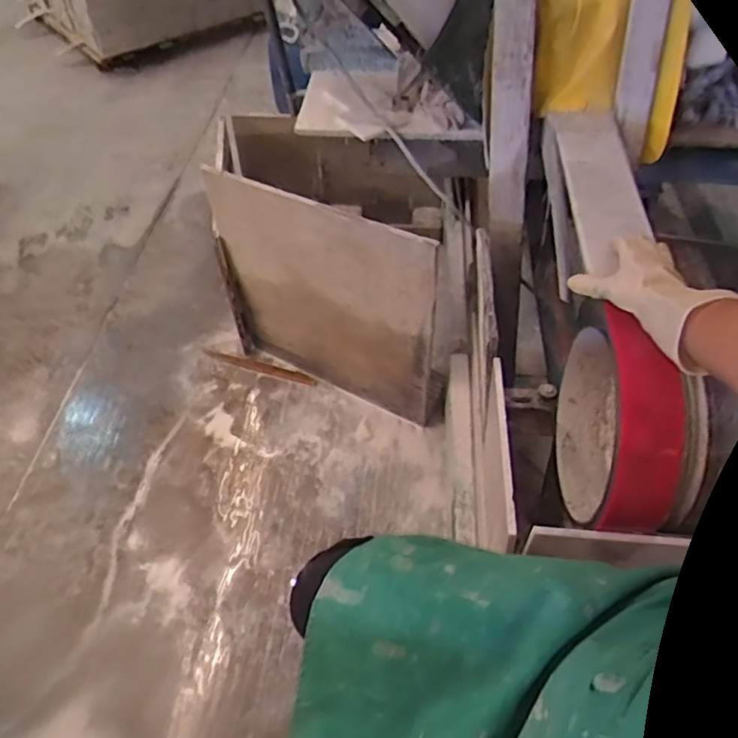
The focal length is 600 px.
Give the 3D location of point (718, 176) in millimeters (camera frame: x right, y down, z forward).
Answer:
(661, -365, 1135)

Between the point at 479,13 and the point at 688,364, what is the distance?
2.215 feet

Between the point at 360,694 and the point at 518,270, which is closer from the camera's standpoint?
the point at 360,694

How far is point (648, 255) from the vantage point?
2.336ft

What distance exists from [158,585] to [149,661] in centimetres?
17.1

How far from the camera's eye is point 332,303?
132.6 cm

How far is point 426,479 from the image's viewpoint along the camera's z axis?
4.705ft

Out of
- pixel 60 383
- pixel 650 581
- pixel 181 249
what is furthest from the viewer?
pixel 181 249

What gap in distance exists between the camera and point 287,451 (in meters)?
1.503

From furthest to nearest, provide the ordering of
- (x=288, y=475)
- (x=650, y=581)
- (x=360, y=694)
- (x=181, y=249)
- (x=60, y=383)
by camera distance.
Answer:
(x=181, y=249) > (x=60, y=383) > (x=288, y=475) > (x=360, y=694) > (x=650, y=581)

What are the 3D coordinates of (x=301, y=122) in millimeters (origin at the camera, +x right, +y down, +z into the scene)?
(-130, -475, 1157)

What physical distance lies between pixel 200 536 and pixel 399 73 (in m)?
1.097

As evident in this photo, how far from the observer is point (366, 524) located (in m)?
1.431

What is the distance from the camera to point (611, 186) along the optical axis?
880mm

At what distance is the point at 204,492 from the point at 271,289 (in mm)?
520

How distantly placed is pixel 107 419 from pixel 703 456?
4.482 ft

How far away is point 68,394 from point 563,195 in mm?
1292

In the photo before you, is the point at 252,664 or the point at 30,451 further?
the point at 30,451

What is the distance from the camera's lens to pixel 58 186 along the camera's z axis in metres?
2.271

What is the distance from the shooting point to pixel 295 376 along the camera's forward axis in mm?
1648

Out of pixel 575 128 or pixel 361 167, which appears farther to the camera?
pixel 361 167

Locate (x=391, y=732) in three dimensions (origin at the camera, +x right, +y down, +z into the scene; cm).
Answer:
(2.1, 33.8, 55.7)

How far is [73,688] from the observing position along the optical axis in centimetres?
115.3
